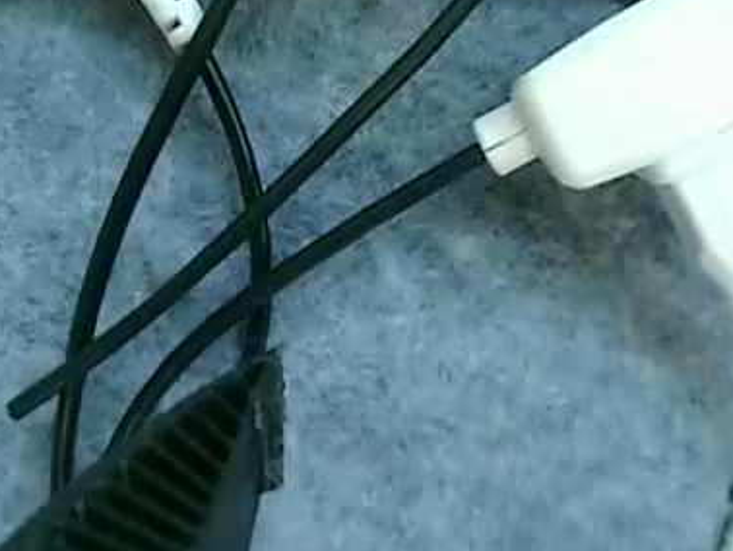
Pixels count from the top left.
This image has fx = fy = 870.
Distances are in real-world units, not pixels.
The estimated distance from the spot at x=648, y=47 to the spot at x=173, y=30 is 7.1 cm.
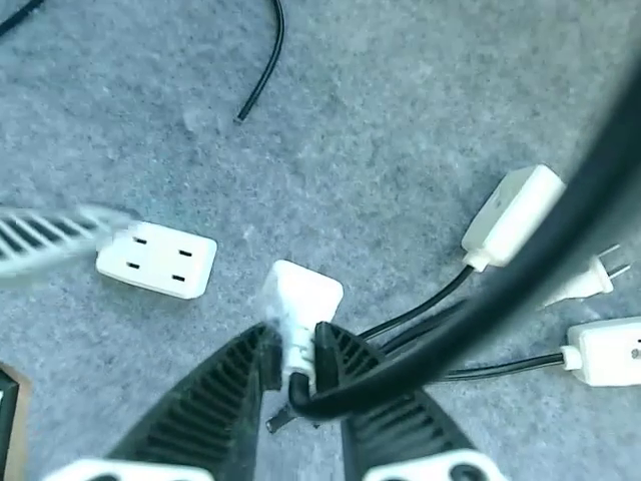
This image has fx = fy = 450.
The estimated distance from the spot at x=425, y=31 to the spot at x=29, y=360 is 25.7 cm.
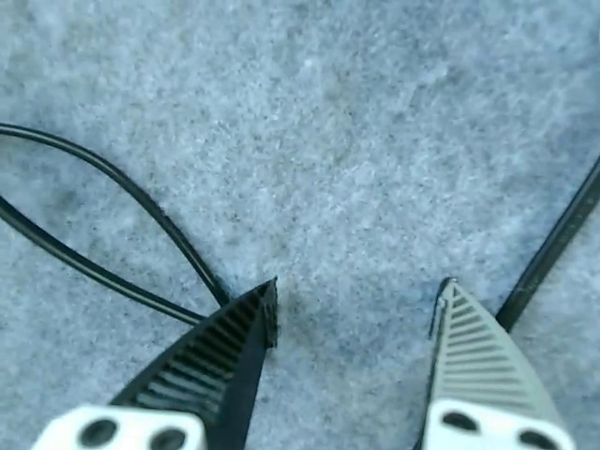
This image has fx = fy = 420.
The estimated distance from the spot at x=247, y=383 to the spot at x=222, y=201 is 5.2 cm.
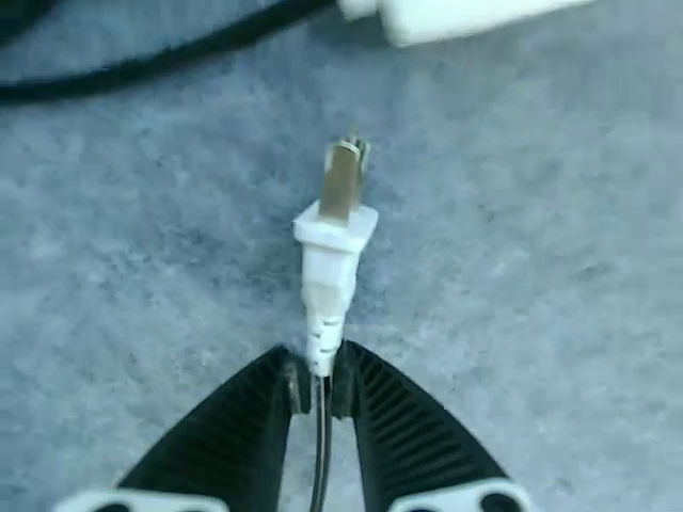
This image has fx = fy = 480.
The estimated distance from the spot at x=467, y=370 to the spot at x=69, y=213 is 10.6 cm.
